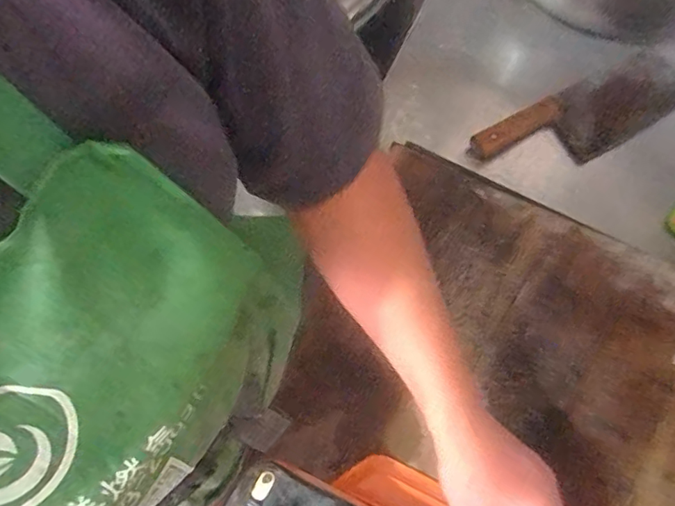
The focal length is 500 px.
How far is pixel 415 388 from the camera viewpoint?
0.367 metres

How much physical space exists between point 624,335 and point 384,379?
254 millimetres

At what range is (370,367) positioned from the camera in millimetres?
492

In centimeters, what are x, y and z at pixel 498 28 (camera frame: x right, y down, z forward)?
(21.4, -29.5, 64.7)

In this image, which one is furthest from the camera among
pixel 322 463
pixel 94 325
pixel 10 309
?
pixel 322 463

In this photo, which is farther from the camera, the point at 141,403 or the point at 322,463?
the point at 322,463

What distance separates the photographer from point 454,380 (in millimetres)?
353

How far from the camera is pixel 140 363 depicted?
9.95 inches

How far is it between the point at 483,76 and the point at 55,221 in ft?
1.862

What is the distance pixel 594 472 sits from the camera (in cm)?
44.6

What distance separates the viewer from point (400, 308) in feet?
1.187

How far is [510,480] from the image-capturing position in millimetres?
335

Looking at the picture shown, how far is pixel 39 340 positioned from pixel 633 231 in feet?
1.908

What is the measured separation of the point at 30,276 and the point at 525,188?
519 mm

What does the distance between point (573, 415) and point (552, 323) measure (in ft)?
0.309

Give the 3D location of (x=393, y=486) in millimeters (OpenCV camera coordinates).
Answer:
(53, 216, 446)

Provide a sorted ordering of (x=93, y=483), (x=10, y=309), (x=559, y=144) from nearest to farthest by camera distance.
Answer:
1. (x=10, y=309)
2. (x=93, y=483)
3. (x=559, y=144)

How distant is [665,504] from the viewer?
0.435 m

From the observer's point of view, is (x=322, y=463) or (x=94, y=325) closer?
(x=94, y=325)

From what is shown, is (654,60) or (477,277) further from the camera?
(654,60)

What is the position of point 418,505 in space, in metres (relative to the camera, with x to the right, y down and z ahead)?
(0.076, 0.231, 0.439)

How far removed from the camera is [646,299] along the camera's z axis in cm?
49.1

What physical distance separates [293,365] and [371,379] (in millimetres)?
80
